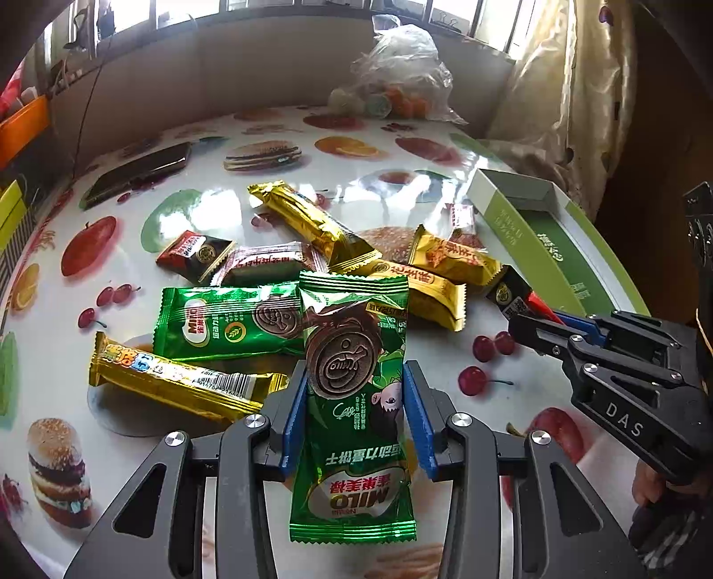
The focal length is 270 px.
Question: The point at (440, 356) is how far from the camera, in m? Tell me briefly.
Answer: The point at (440, 356) lies at roughly 0.158 m from the camera.

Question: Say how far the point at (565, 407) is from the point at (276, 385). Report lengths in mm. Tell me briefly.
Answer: The point at (565, 407) and the point at (276, 385) sit about 195 mm from each other.

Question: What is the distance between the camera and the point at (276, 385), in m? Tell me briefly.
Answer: Looking through the camera, the point at (276, 385) is about 0.123 m away.

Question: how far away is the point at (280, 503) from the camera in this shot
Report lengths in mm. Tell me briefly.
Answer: In camera coordinates, the point at (280, 503) has a depth of 102 mm.

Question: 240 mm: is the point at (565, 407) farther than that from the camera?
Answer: no

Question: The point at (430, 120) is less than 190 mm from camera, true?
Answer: no

